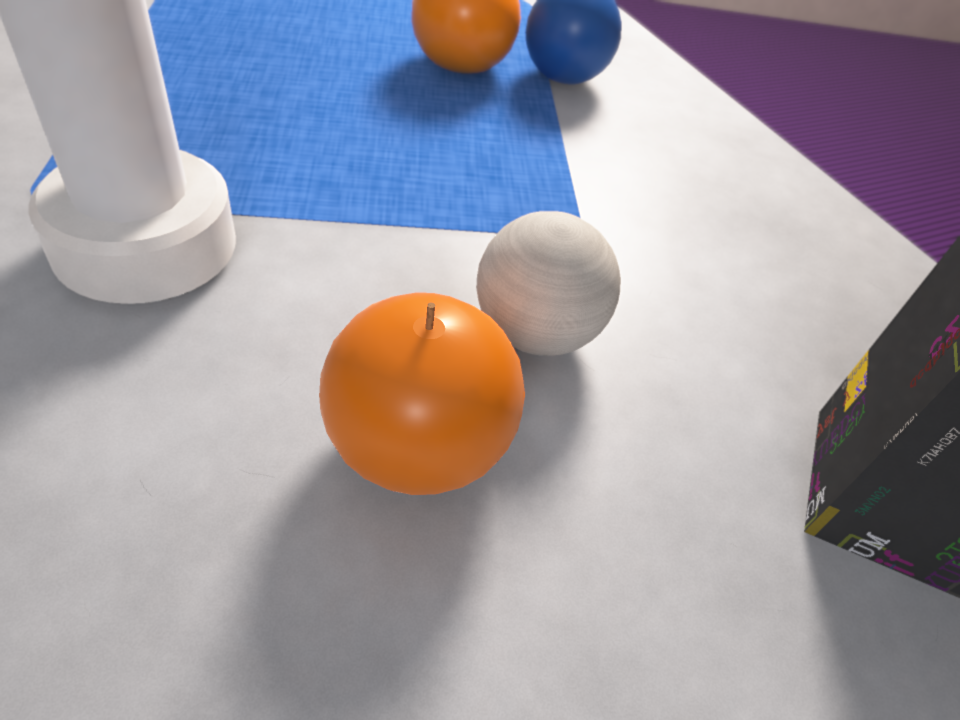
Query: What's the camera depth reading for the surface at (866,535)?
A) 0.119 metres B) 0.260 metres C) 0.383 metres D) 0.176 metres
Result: B
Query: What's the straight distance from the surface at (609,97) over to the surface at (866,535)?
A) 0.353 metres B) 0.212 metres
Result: A
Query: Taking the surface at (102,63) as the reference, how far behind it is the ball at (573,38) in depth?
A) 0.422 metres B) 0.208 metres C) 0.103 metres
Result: B
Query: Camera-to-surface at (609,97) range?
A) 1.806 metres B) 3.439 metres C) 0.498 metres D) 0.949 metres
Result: C
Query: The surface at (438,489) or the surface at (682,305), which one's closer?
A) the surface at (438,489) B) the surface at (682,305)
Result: A
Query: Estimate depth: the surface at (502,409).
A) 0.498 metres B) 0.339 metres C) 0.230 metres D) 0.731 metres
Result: C
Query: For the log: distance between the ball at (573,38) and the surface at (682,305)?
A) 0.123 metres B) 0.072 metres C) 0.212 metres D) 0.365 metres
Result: C
